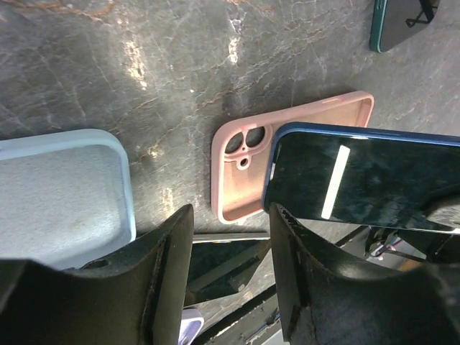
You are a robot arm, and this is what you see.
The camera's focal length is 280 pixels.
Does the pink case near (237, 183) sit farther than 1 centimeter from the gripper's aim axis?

yes

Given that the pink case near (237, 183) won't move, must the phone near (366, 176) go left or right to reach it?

left

